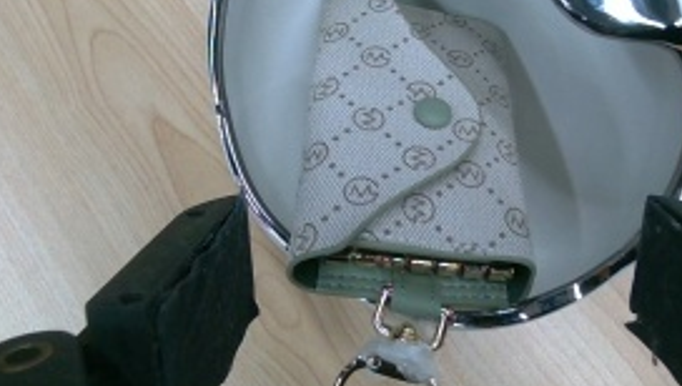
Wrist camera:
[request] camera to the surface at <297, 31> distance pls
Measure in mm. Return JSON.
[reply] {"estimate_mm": 180}
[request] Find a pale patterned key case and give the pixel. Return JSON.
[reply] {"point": [412, 159]}
